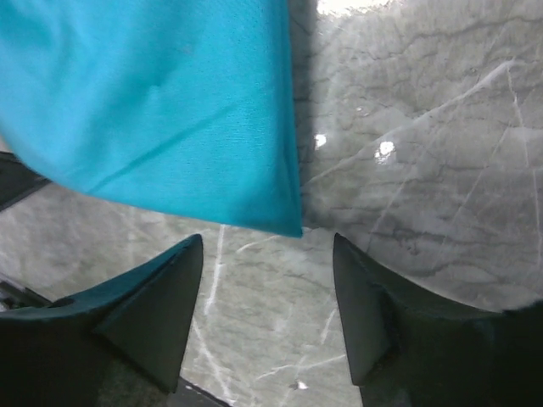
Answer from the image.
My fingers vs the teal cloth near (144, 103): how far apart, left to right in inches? Looks like 2.1 inches left.
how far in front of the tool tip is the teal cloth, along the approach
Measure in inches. Around 1.8 inches to go.
